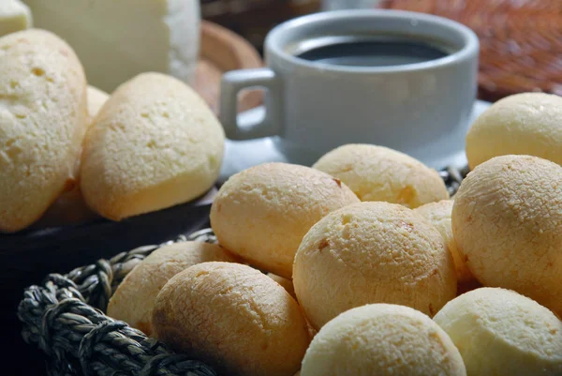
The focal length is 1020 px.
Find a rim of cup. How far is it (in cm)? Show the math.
Position in the image: (373, 15)
Endpoints: (266, 37), (478, 41)
Apparent span = sqrt((478 - 266)^2 + (41 - 37)^2) = 212 px
True span: about 9.3 cm
Depth = focal length * true span / apparent span = 1020 * 9.3 / 212 = 44.7 cm
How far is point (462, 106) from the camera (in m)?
0.42
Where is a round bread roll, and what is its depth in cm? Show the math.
Position in the image: (372, 262)
Endpoints: (293, 267), (451, 256)
Apparent span = sqrt((451 - 293)^2 + (267 - 256)^2) = 158 px
True span: about 4.4 cm
Depth = focal length * true span / apparent span = 1020 * 4.4 / 158 = 28.4 cm
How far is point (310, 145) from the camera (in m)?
0.43
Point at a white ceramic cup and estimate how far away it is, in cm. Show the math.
Position in the image: (359, 90)
Endpoints: (220, 101), (475, 81)
Apparent span = sqrt((475 - 220)^2 + (101 - 81)^2) = 256 px
True span: about 10.5 cm
Depth = focal length * true span / apparent span = 1020 * 10.5 / 256 = 41.8 cm
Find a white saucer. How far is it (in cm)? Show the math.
Position in the image: (272, 155)
Endpoints: (225, 151), (489, 106)
Apparent span = sqrt((489 - 225)^2 + (151 - 106)^2) = 268 px
True span: about 11.4 cm
Depth = focal length * true span / apparent span = 1020 * 11.4 / 268 = 43.4 cm
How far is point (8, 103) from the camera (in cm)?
35.7
